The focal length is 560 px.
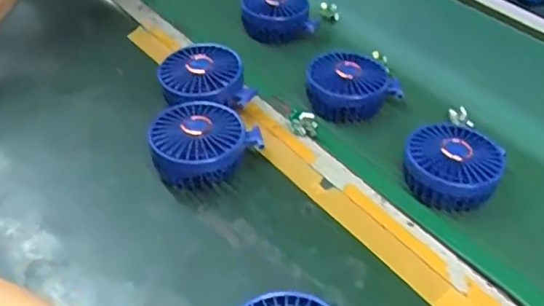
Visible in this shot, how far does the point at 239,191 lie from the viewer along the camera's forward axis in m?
0.51

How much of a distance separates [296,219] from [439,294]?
131 millimetres

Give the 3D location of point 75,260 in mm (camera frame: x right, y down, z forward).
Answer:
(-159, 87, 456)

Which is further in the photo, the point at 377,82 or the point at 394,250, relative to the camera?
the point at 377,82

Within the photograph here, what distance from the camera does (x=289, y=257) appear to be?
1.497 ft

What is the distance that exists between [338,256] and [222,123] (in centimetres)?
15.6

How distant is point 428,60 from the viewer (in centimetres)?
93.1

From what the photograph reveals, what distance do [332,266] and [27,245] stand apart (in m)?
0.25

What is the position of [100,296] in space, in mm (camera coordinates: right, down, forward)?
(-132, 110, 433)

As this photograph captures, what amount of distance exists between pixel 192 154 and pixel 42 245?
14.4 centimetres

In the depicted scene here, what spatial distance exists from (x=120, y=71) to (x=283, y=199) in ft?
0.86

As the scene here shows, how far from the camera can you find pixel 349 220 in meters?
0.49

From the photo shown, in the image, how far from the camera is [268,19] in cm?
68.4

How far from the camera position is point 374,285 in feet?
1.44

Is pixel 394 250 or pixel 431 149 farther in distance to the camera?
pixel 431 149

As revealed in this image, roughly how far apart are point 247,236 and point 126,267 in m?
0.10

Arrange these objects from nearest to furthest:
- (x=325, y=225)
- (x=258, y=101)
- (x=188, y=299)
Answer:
(x=188, y=299) → (x=325, y=225) → (x=258, y=101)

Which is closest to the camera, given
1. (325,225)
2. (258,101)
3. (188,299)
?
(188,299)

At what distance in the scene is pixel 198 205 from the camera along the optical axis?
1.629 feet

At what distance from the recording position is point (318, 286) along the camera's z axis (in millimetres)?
437

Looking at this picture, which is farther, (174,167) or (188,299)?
(174,167)

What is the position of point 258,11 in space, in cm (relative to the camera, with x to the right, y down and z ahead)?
(-1.6, -17.2, 68.2)

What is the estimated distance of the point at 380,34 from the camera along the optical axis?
3.113 feet
